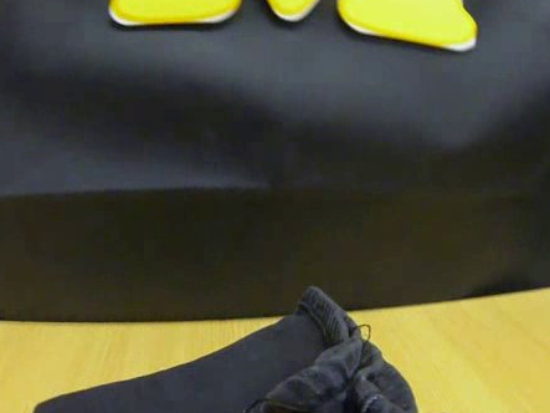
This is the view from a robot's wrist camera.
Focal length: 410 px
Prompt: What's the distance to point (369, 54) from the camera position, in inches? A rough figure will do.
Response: The depth of point (369, 54) is 13 inches.

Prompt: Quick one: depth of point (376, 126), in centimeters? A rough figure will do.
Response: Looking through the camera, point (376, 126) is about 36 centimeters away.

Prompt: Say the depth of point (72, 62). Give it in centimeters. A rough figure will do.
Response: Point (72, 62) appears at a camera distance of 29 centimeters.

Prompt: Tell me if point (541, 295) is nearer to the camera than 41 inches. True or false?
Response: true

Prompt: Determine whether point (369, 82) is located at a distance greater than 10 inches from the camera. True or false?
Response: true

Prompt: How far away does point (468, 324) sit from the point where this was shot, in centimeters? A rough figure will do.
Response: Point (468, 324) appears at a camera distance of 41 centimeters.

